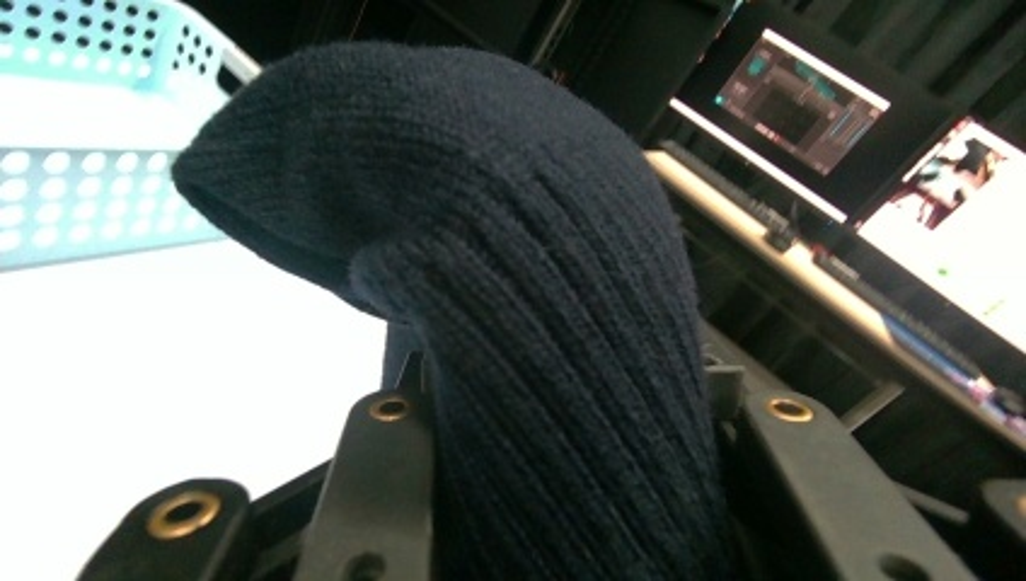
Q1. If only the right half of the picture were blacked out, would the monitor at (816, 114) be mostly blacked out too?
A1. yes

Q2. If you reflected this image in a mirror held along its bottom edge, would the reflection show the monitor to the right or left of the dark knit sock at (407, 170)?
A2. right

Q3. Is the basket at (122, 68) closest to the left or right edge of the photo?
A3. left

